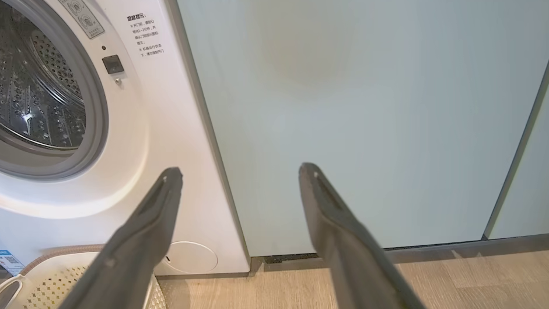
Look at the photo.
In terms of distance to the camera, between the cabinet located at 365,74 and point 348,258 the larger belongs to the cabinet located at 365,74.
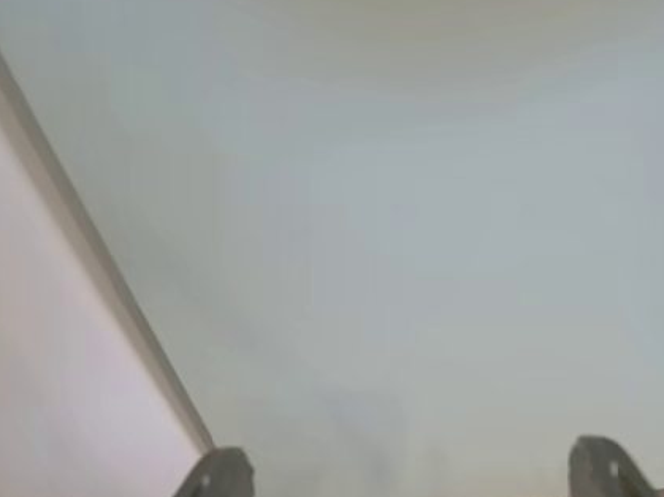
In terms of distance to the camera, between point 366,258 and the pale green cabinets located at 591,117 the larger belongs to point 366,258.
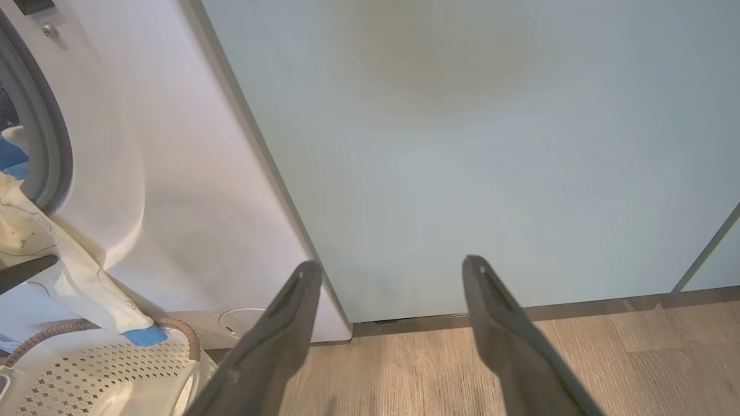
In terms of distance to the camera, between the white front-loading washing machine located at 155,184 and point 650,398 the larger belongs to point 650,398.
